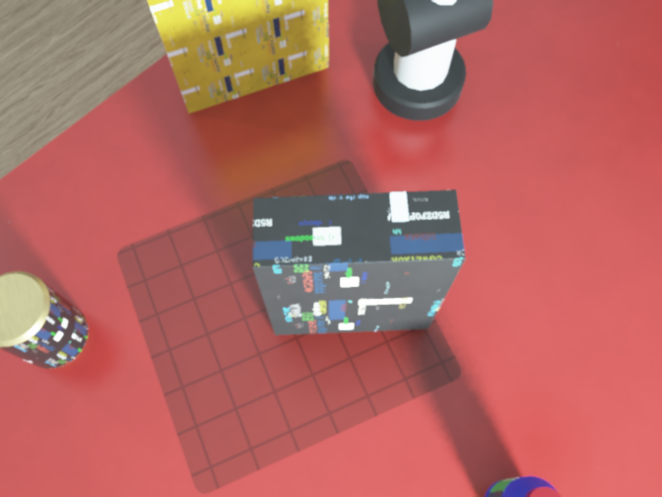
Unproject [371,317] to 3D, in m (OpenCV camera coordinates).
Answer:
(0.041, 0.069, 0.638)

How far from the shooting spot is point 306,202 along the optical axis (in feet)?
1.69

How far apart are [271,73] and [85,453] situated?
48.7 centimetres

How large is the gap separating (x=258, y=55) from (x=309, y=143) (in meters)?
0.12

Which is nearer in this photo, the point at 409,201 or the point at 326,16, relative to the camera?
the point at 409,201

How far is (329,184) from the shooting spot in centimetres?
75.9

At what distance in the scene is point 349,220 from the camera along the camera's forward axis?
20.06 inches

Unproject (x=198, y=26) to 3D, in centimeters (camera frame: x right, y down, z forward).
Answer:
(-14.2, -23.8, 67.4)

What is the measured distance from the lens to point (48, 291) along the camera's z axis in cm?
59.9

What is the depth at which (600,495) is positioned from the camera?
62.9 cm

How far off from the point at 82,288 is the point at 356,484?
0.37m

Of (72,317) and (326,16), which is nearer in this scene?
(72,317)

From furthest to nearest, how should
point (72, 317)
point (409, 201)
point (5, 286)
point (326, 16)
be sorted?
point (326, 16) → point (72, 317) → point (5, 286) → point (409, 201)

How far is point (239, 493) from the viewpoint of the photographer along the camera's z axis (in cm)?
62.9

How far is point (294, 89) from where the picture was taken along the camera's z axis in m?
0.81

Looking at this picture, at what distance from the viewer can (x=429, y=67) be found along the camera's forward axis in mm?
730

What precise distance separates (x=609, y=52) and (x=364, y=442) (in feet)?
1.93

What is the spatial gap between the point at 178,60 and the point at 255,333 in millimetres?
318

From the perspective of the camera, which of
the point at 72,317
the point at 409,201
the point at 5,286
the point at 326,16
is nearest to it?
the point at 409,201

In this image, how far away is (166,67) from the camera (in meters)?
0.83

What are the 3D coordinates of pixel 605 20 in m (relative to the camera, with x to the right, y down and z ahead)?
(0.365, -0.304, 0.851)

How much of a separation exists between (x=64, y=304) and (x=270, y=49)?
37.2cm
